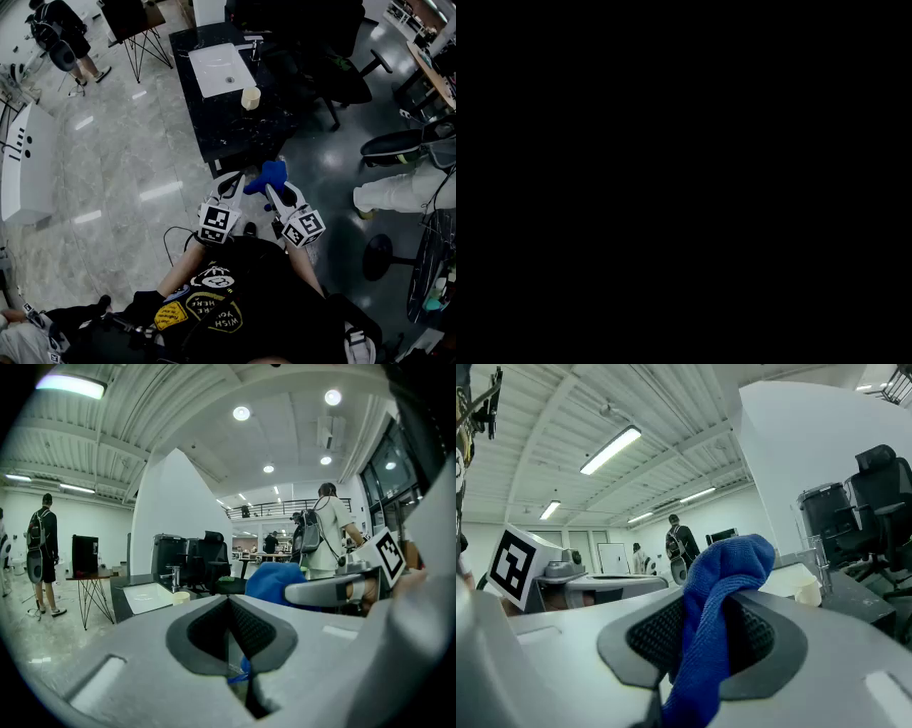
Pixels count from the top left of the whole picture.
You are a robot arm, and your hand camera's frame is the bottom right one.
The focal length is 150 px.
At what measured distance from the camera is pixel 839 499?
3.614 feet

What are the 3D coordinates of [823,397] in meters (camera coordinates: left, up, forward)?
(-2.599, 2.675, 1.269)

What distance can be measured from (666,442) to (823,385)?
352.5 centimetres

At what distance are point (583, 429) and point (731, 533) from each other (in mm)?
2484

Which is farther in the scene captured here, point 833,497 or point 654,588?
point 833,497

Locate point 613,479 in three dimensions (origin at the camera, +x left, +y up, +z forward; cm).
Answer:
(155.8, 135.2, 298.9)

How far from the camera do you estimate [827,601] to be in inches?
14.79

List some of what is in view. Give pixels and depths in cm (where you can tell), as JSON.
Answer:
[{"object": "cloth", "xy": [711, 633]}, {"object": "mug", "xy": [807, 593], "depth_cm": 38.9}]

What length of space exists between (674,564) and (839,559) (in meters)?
2.64

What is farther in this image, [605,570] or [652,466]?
[605,570]

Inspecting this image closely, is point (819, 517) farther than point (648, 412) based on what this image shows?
No

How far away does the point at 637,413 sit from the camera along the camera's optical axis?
1.51 metres

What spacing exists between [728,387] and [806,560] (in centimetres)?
187.4

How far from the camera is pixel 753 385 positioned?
6.134 feet

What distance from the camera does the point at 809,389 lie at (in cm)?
136.2

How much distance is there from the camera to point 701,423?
6.256 ft

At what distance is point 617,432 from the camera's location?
69.47 inches

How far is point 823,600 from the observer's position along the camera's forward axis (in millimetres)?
395
